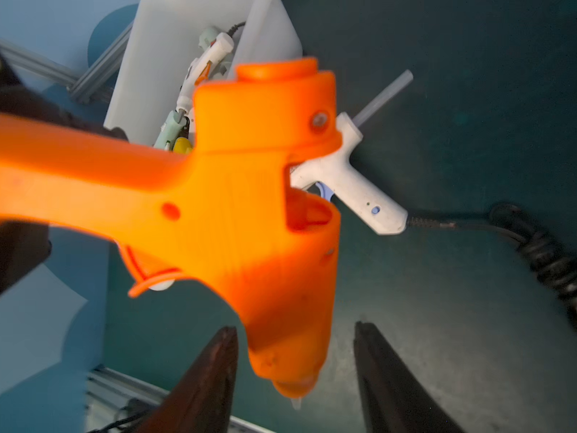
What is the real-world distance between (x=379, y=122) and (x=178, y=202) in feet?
0.92

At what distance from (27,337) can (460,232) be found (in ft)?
2.79

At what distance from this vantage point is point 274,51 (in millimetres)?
302

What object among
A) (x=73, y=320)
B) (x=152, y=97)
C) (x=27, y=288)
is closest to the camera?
(x=152, y=97)

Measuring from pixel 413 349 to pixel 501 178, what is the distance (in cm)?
18.0

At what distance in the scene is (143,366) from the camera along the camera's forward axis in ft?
1.69

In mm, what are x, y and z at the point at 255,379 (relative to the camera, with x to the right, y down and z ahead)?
(-47, 217, 361)

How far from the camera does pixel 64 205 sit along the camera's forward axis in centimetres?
7.4

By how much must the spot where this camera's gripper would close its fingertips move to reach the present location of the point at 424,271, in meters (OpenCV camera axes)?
(0.141, 0.007, 0.158)

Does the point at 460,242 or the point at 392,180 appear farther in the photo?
the point at 392,180

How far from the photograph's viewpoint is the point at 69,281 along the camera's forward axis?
61.2 centimetres

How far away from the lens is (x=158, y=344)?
49.3 centimetres

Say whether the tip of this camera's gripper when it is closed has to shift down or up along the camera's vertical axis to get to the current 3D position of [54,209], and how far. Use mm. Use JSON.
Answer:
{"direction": "up", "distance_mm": 48}

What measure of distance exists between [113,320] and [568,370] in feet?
2.52

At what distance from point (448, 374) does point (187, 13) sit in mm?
621

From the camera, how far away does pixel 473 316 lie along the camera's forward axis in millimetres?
231

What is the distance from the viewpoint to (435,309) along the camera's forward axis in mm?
248

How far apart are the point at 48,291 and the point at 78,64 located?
1.753 ft

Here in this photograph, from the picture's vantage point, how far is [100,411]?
1.887 ft

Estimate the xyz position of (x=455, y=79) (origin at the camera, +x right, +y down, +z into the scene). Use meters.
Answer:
(0.180, -0.137, 0.252)

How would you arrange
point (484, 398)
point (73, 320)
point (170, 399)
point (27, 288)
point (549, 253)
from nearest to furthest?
point (170, 399) → point (549, 253) → point (484, 398) → point (27, 288) → point (73, 320)

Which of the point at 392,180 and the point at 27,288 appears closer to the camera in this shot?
the point at 392,180

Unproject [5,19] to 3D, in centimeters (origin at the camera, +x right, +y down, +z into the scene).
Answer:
(-59.1, -38.2, 49.0)

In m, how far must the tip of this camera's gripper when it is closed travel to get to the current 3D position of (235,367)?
0.03

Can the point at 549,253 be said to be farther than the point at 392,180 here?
No

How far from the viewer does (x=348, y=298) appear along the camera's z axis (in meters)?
0.30

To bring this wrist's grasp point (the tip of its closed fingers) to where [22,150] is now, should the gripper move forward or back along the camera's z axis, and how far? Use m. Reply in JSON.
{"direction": "back", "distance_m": 0.028}
